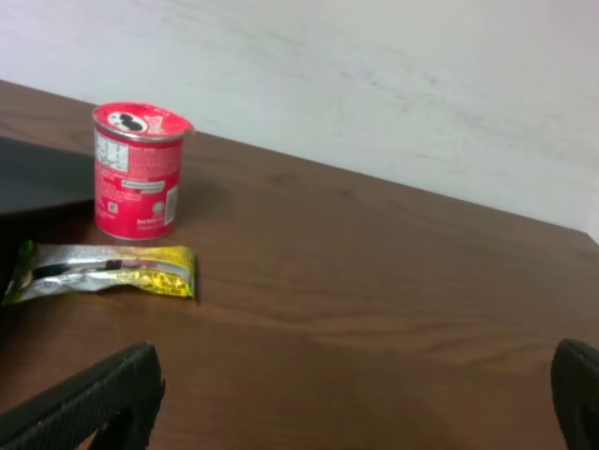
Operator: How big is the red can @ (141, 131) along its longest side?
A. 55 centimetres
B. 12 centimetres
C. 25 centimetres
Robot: B
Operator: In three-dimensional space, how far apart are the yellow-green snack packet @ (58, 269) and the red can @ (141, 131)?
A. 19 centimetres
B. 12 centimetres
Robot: B
